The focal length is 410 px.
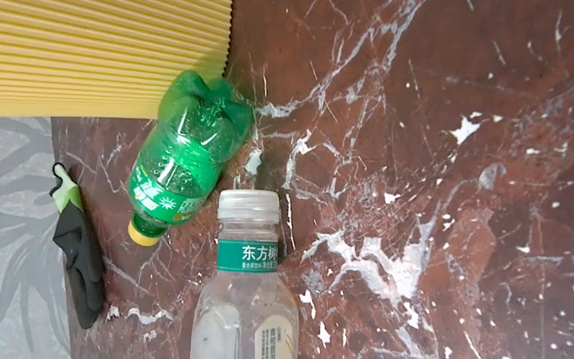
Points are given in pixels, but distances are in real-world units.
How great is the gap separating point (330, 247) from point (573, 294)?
0.126m

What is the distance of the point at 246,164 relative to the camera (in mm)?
312

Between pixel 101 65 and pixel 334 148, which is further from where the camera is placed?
pixel 101 65

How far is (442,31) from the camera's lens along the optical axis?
197 mm

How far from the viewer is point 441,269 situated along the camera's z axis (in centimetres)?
19.7

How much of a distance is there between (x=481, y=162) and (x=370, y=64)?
3.15 inches

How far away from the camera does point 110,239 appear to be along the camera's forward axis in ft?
1.726

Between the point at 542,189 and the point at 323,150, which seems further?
the point at 323,150

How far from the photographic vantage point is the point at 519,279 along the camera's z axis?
17.2 centimetres

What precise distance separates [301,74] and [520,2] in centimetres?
13.0

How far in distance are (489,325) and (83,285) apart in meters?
0.529

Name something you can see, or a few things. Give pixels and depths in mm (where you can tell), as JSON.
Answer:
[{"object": "clear green-labelled bottle", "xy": [243, 352]}, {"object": "green bottle", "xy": [186, 150], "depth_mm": 278}]

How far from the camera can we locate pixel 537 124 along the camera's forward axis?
0.550 feet

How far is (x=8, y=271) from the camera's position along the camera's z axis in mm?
703

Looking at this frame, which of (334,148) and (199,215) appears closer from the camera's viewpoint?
(334,148)

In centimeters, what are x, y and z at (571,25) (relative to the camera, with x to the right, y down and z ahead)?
(10.9, -5.5, 15.9)

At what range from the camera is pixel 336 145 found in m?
0.246

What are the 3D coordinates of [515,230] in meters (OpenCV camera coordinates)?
(0.097, 0.021, 0.173)
